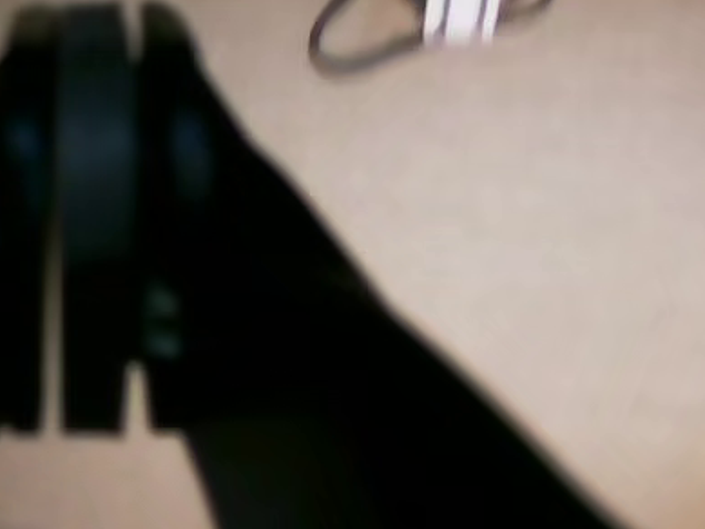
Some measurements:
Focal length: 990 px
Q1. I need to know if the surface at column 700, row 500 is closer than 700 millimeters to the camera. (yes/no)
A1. No.

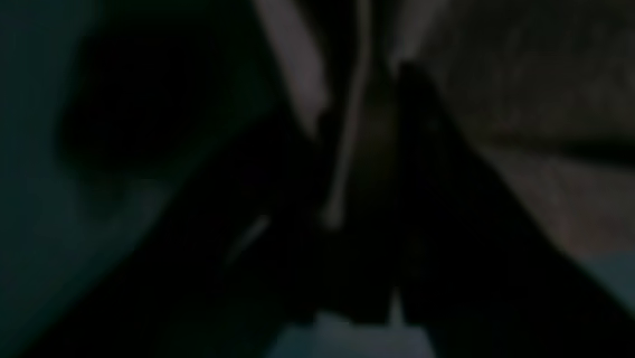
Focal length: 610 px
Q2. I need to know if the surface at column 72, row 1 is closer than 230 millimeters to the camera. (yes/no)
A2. Yes.

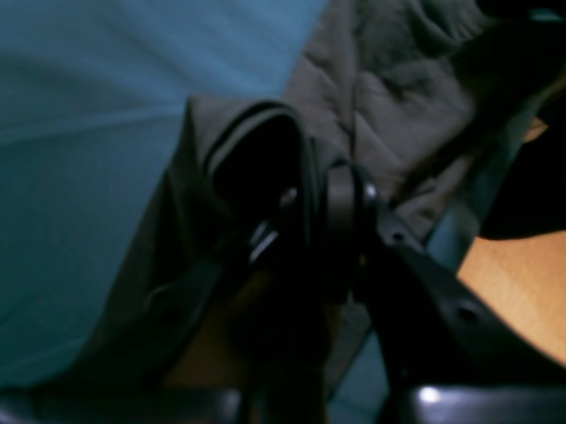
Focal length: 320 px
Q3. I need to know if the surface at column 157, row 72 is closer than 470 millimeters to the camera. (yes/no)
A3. Yes.

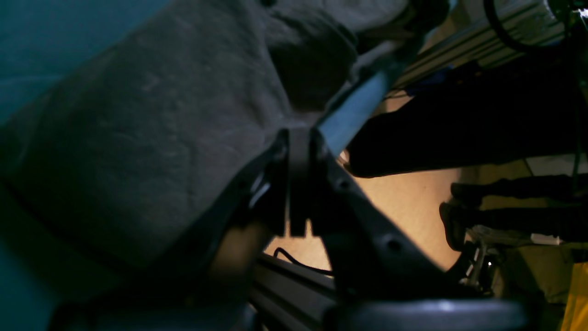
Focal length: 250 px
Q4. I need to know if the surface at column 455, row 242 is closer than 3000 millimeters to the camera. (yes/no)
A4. Yes.

